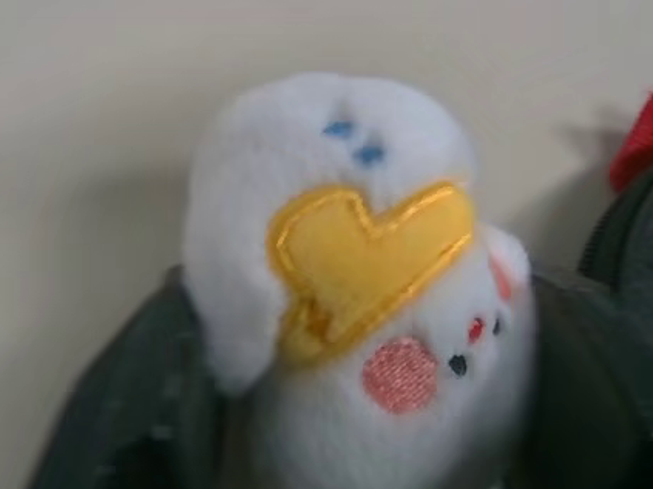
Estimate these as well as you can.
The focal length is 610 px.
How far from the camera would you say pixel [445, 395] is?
Looks like 3.0 inches.
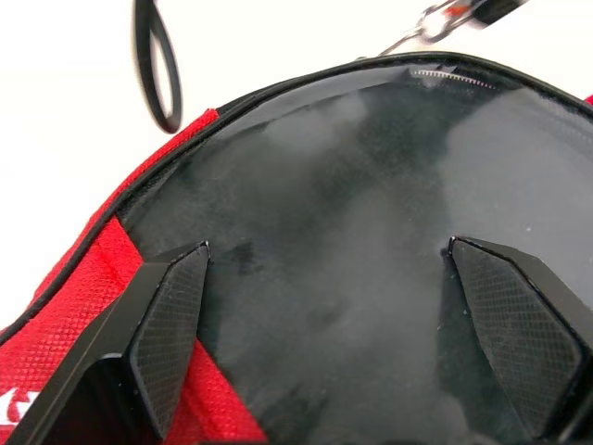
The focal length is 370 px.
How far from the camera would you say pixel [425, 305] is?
Looks like 3.9 inches.
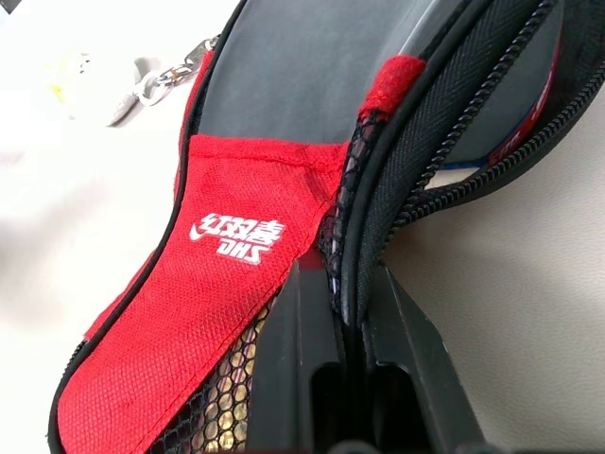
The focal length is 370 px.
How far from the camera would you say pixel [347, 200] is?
Looks like 2.8 inches.
